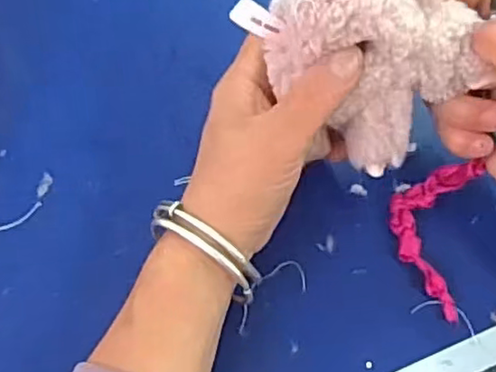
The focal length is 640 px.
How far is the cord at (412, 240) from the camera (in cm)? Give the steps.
Edges: (479, 158), (449, 322)
Physical span ≈ 9.4 cm
Span in the image = √((479 − 449)² + (322 − 158)²) = 167 px
Depth = focal length × physical span / span in the image = 640 × 9.4 / 167 = 36.0 cm
